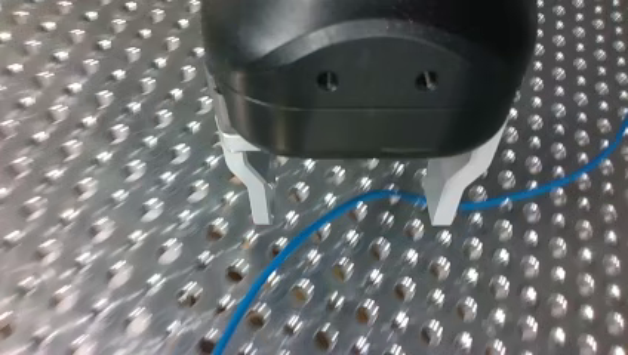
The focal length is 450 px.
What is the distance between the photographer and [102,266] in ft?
0.575

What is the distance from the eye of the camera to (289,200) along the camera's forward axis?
0.202m

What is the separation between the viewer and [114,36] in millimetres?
224

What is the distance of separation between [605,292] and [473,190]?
76mm

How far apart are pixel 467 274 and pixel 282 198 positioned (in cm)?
9.0

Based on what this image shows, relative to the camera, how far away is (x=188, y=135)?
0.207 meters

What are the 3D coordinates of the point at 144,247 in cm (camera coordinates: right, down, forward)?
(-7.0, 2.3, 18.1)

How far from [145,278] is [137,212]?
0.029 meters

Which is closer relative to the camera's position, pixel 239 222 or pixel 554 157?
pixel 239 222

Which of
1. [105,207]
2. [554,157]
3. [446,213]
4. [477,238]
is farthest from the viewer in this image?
[554,157]

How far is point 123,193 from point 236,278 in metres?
0.060

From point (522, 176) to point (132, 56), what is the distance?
20.4 centimetres

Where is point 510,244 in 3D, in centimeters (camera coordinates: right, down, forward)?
(9.0, 2.5, 21.3)

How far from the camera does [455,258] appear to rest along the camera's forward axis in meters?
0.205

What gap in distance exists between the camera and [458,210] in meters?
0.216

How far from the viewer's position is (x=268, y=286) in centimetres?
18.4

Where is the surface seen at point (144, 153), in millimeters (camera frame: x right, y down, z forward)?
(-77, -17, 199)

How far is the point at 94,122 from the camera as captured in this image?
20.1 centimetres

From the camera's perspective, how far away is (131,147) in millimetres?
200

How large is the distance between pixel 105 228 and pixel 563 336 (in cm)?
19.9

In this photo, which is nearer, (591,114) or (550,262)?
(550,262)

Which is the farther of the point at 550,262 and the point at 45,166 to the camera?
the point at 550,262

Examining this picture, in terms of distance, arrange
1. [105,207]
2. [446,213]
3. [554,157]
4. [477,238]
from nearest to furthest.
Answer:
[446,213], [105,207], [477,238], [554,157]
